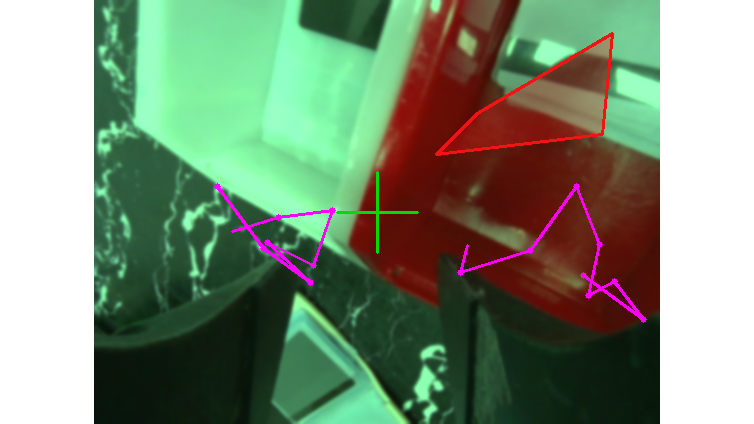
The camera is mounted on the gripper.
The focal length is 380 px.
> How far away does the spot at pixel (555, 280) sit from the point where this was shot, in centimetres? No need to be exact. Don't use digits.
Nineteen centimetres.
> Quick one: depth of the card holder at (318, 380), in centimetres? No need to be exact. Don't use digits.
Twenty-eight centimetres.
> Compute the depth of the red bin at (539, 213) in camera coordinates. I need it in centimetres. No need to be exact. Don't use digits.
Eighteen centimetres.
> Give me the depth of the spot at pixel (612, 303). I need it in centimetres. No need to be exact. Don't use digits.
Eighteen centimetres.
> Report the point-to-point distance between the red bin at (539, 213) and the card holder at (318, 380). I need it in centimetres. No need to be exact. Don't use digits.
Nineteen centimetres.
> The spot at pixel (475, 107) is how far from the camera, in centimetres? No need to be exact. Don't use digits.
Eighteen centimetres.
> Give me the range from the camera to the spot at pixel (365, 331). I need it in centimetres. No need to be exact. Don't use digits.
Twenty-six centimetres.
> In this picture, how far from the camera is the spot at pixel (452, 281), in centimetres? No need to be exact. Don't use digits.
Eleven centimetres.
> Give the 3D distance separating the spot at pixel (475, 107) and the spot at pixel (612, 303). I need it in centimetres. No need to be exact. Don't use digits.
Eleven centimetres.
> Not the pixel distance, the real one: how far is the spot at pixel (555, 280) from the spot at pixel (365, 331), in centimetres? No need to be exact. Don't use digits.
Thirteen centimetres.
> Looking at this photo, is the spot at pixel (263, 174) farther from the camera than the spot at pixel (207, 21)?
Yes.
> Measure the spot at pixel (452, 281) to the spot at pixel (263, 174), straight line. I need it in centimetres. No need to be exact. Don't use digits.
Fourteen centimetres.
